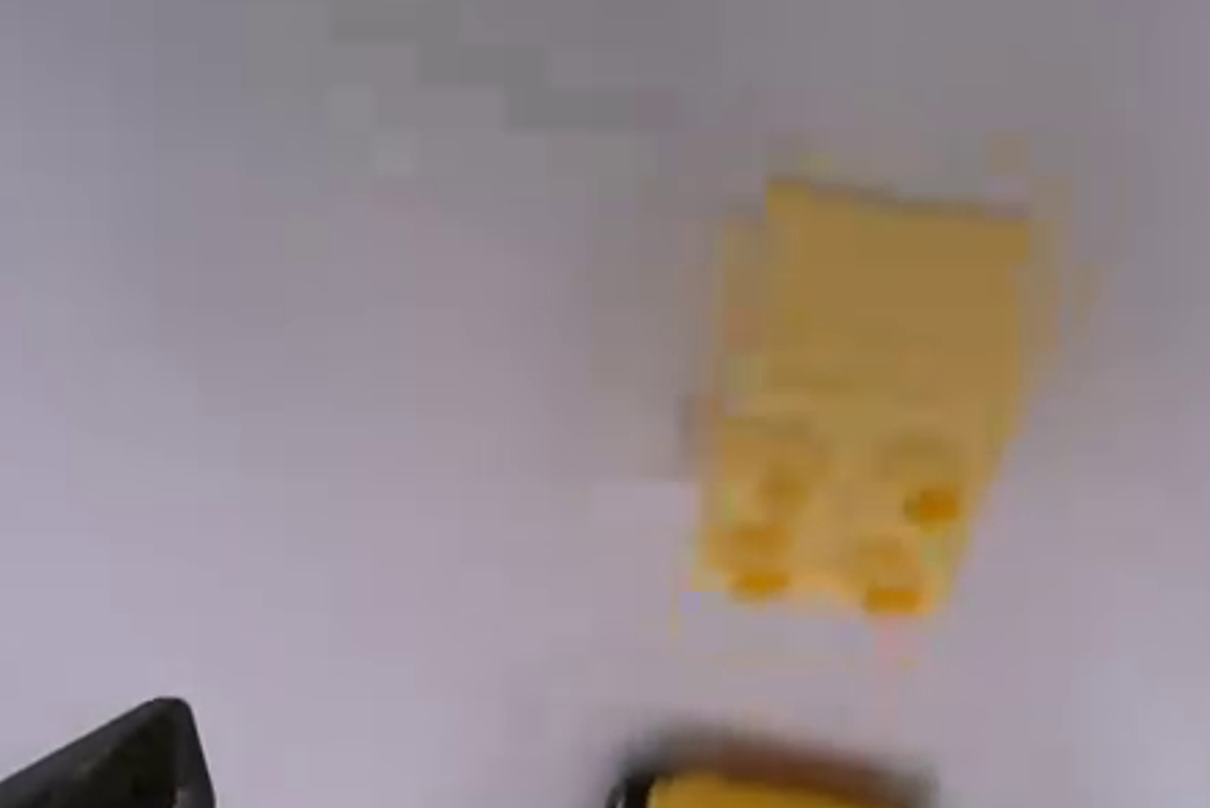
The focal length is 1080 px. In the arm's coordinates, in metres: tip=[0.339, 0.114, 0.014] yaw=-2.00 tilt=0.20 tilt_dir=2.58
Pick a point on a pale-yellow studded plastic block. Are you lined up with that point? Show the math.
Pale-yellow studded plastic block: at (866, 393)
Where the gripper would land: (741, 485)
Error right in the image ≈ 0.013 m
Error up in the image ≈ 0.010 m
Image right, in the arm's axes = (cos(yaw), sin(yaw)) = (cos(-2.00), sin(-2.00)) = (-0.416, -0.909)
Image up, in the arm's axes = (-sin(yaw), cos(yaw)) = (0.909, -0.416)
Move = error right * image right + error up * image up = 0.013 * (-0.416, -0.909) + 0.010 * (0.909, -0.416) = (0.004, -0.016) m
Target = tip + move = (0.339, 0.114) + (0.004, -0.016) = (0.343, 0.098) m
Length of the move = sqrt(0.004^2 + (-0.016)^2) = 0.016 m
Lined up (within 0.02 m)? 0.016 < 0.02, so yes
